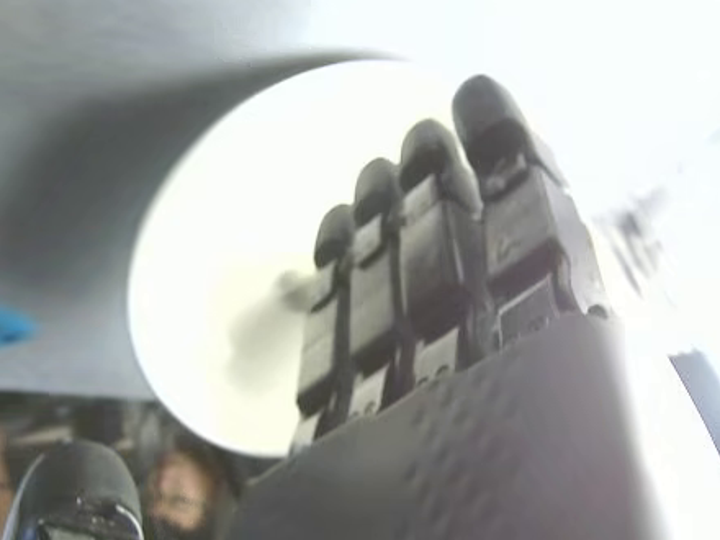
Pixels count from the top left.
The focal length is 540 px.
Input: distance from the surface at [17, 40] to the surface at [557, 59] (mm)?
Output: 222 millimeters
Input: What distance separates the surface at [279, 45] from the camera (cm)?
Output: 18.7 centimeters
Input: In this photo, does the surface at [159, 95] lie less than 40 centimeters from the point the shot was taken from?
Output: yes
